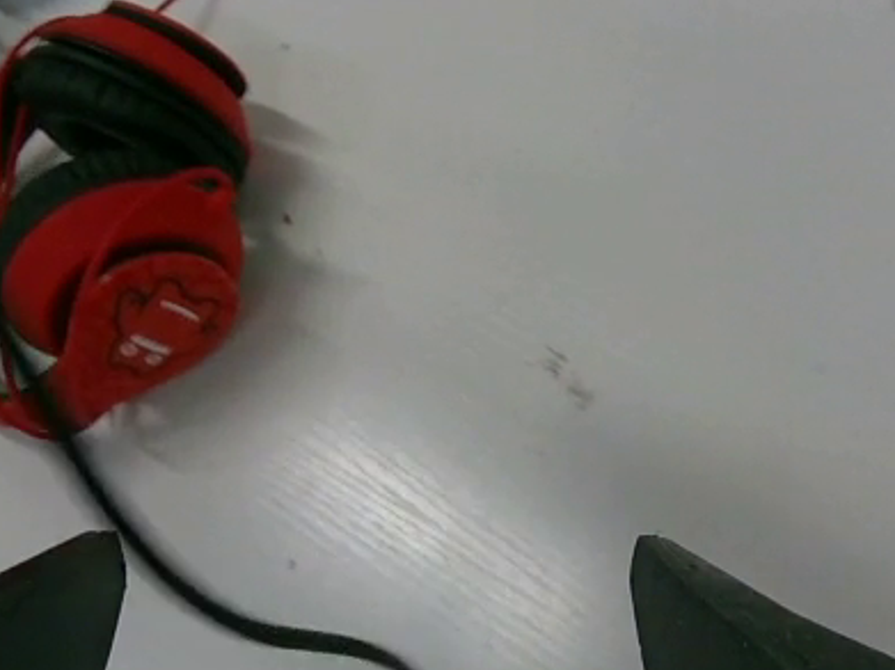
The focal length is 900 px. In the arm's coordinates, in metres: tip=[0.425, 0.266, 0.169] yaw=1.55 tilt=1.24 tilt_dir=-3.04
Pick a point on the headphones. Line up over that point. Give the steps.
Headphones: at (108, 259)
Spot straight below the gripper: (556, 655)
Gap right in the image: about -0.121 m
Gap up in the image: about 0.120 m
Image right, in the arm's axes = (cos(yaw), sin(yaw)) = (cos(1.55), sin(1.55)) = (0.021, 1.000)
Image up, in the arm's axes = (-sin(yaw), cos(yaw)) = (-1.000, 0.021)
Move = gap right * image right + gap up * image up = -0.121 * (0.021, 1.000) + 0.120 * (-1.000, 0.021) = (-0.123, -0.118) m
New position = tip + move = (0.425, 0.266) + (-0.123, -0.118) = (0.302, 0.148) m
Distance to move = sqrt((-0.123)^2 + (-0.118)^2) = 0.170 m
Already lined up (within 0.02 m)? 0.170 >= 0.02, so no
